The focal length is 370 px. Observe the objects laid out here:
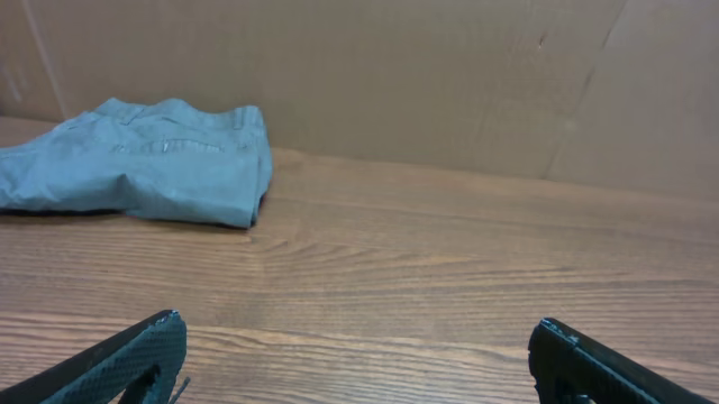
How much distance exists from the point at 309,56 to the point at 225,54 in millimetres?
121

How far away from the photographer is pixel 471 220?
1.590 feet

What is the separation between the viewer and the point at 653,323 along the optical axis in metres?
0.357

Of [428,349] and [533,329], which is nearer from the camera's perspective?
[428,349]

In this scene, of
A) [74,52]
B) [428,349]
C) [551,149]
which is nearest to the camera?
[428,349]

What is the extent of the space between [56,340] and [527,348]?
364 millimetres

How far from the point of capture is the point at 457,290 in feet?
1.191

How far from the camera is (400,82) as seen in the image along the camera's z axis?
550 mm

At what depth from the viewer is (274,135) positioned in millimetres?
593

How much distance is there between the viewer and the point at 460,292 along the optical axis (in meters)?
0.360

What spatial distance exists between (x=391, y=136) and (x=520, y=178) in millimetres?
237

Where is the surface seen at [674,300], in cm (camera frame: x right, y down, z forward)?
(34.1, 10.6, 39.3)

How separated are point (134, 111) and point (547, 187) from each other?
0.654 meters

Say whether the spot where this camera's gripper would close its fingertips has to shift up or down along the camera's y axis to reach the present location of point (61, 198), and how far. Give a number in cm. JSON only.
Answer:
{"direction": "up", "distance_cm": 3.9}

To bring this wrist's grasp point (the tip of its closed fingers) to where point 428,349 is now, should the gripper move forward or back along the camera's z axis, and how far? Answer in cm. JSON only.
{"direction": "forward", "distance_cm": 20.0}

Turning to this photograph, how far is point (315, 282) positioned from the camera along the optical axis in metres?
0.346

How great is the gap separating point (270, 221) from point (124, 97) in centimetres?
34.7

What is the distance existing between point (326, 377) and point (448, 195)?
344mm

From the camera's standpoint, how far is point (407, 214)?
1.566 ft

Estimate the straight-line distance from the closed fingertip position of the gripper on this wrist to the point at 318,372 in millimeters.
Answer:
194

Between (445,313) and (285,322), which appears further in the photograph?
(445,313)

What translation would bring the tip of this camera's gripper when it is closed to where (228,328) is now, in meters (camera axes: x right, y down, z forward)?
(-0.104, 0.065, 0.192)

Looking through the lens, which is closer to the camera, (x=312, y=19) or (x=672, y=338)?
(x=672, y=338)

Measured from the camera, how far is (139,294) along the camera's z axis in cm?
30.5

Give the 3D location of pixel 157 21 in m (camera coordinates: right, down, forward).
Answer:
(-0.281, -0.251, 0.499)

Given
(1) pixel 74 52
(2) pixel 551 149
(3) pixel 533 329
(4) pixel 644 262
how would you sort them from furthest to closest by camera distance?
(2) pixel 551 149 → (1) pixel 74 52 → (4) pixel 644 262 → (3) pixel 533 329

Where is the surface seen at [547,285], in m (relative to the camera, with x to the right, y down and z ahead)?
(0.199, 0.088, 0.387)
